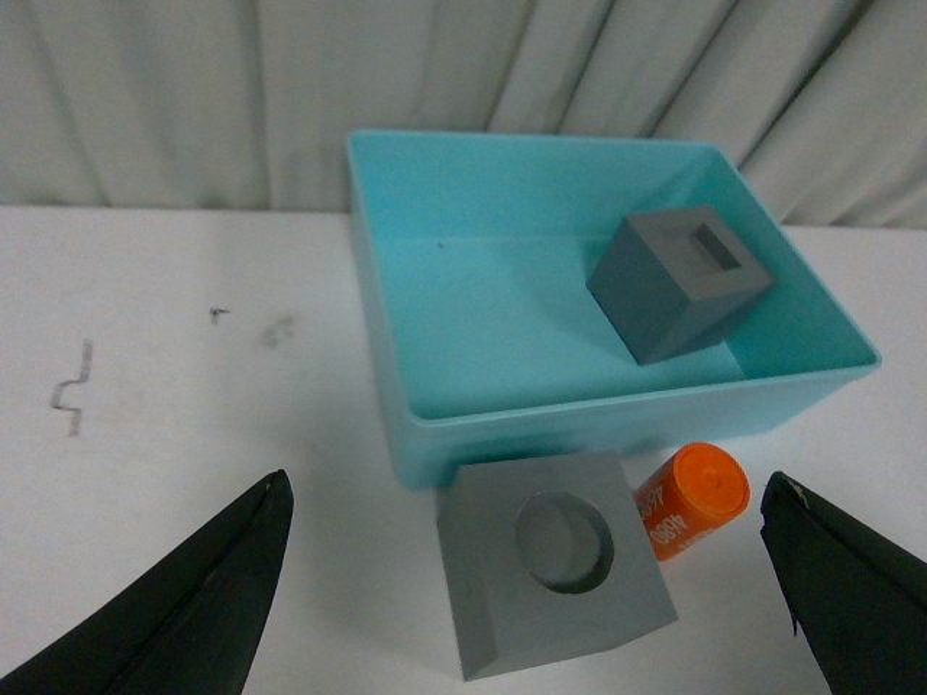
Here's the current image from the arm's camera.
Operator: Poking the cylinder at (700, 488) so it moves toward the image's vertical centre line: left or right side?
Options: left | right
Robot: right
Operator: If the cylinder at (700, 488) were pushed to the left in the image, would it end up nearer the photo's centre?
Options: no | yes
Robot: yes
